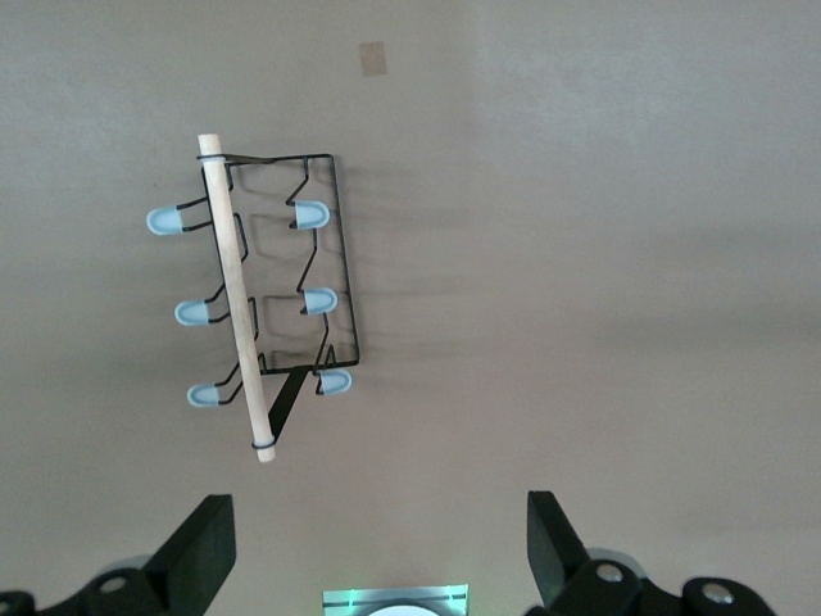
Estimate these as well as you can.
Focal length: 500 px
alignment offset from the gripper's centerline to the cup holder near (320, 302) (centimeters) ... left by 6.5 and up by 5.1
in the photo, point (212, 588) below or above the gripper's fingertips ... below
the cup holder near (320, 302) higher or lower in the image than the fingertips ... higher
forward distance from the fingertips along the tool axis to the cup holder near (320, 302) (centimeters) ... 23.8
